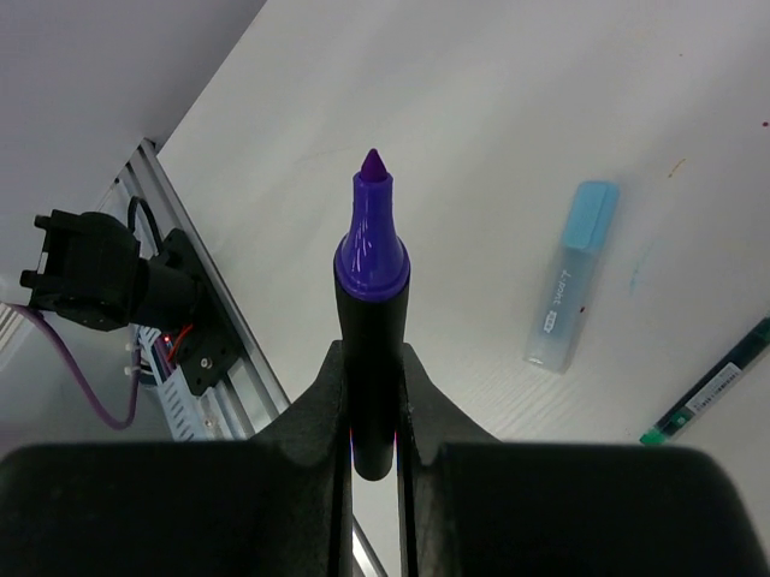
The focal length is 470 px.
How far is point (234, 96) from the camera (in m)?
0.560
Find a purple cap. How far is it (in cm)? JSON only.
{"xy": [373, 267], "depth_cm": 9.8}
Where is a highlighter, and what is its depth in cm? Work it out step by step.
Pixel: (557, 325)
Opposite edges: (544, 368), (599, 182)
Size in the image = √((599 − 544)² + (368 − 182)²) = 194 px
Actual size ≈ 11.6 cm
Distance = focal length × actual size / size in the image = 470 × 11.6 / 194 = 28.1 cm
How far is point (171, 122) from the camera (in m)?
0.665
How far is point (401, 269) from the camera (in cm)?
10.1
